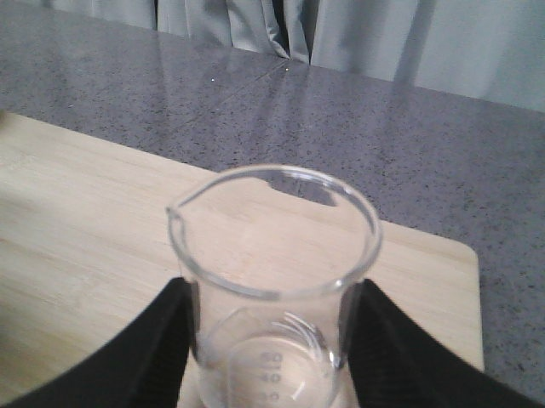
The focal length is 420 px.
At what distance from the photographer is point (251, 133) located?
1.116ft

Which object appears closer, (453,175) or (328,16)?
(453,175)

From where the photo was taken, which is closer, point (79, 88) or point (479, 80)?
point (79, 88)

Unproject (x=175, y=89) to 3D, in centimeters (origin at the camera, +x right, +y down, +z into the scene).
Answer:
(-9.7, -10.3, 40.7)

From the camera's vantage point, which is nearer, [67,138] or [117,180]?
[117,180]

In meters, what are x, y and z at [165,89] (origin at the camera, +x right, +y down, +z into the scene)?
(-0.106, -0.102, 0.402)

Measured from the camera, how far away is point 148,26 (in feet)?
1.953

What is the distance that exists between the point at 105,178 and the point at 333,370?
0.550ft

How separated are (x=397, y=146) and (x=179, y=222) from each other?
29.3 cm

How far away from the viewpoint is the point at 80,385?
2.66 inches

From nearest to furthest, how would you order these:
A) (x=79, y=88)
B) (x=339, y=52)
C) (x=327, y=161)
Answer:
(x=327, y=161) → (x=79, y=88) → (x=339, y=52)

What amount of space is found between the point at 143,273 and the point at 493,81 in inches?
17.57

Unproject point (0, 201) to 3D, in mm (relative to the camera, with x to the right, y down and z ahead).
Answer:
(-133, 3, 203)

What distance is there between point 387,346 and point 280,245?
41 millimetres

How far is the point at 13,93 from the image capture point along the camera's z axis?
14.07 inches

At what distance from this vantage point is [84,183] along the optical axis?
0.223 m

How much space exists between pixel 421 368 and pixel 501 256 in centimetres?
19.1

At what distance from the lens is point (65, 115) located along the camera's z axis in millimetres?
332

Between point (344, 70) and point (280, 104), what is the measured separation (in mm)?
158

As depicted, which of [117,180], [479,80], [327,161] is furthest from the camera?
[479,80]

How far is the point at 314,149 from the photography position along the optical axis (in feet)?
1.076

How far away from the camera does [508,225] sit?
26.3 cm

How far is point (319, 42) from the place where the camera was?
51.2cm
